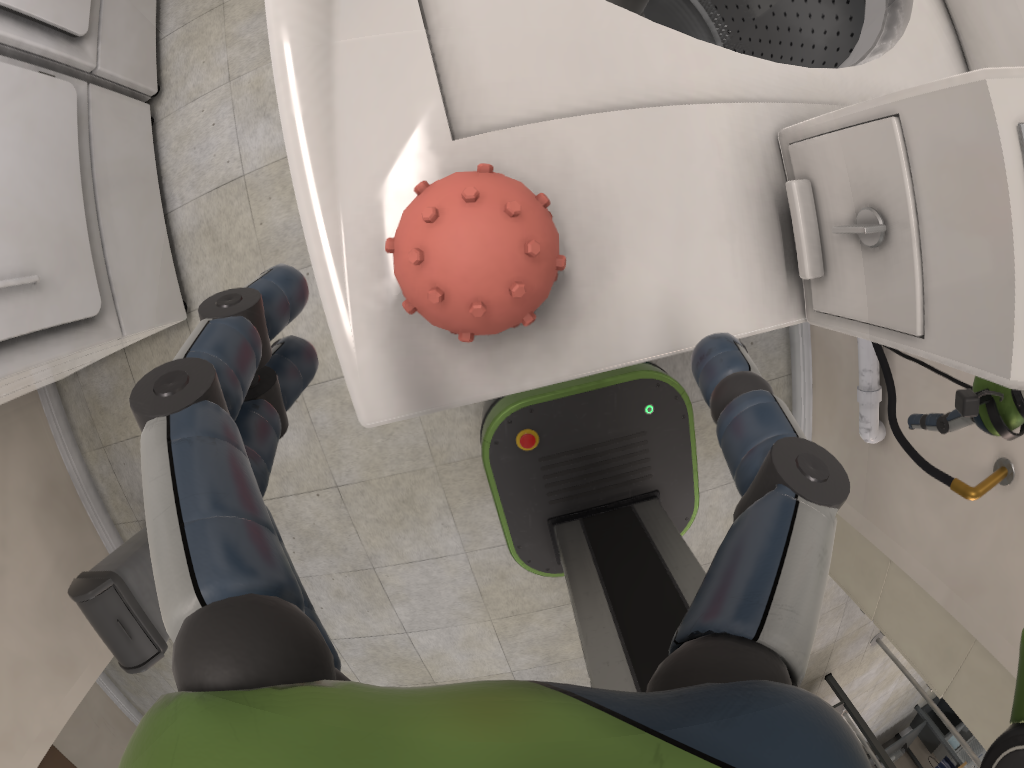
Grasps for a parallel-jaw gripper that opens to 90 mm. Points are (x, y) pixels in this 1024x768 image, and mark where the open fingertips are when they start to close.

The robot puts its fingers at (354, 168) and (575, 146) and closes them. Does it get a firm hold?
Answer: No

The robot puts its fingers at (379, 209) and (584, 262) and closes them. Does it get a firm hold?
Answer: Yes

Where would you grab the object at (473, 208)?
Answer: [[417, 344], [538, 162]]

